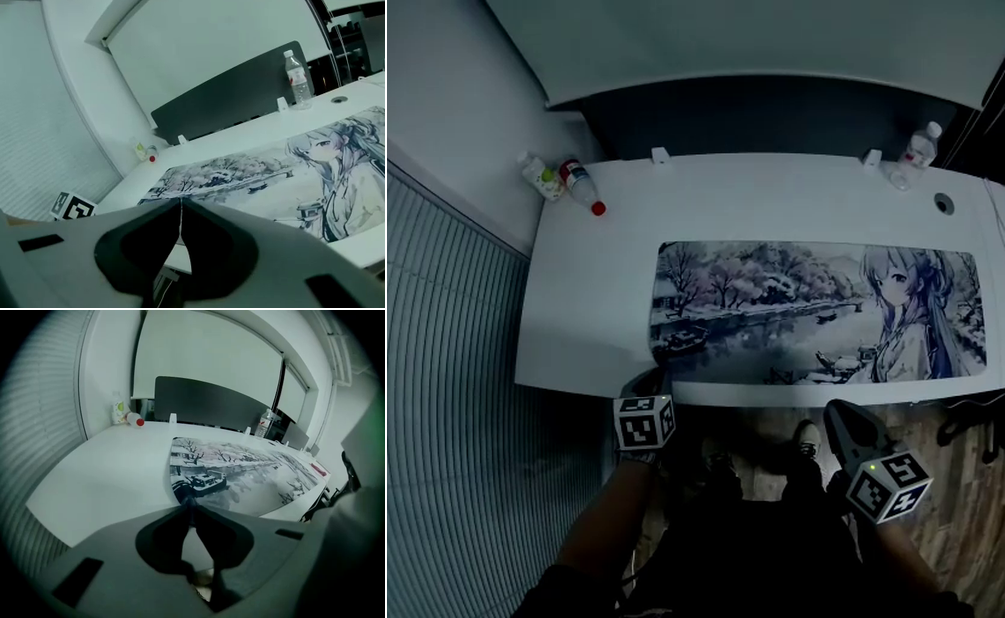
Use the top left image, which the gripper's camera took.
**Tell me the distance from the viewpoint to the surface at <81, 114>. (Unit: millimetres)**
Approx. 610 mm.

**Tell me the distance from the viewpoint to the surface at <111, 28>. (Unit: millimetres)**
Approx. 615 mm.

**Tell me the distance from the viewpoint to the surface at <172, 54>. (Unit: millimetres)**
Approx. 650 mm.

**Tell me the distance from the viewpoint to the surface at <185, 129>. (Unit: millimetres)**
Approx. 717 mm.

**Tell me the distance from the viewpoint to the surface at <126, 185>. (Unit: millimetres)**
Approx. 632 mm.

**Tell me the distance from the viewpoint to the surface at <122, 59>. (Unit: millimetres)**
Approx. 742 mm.

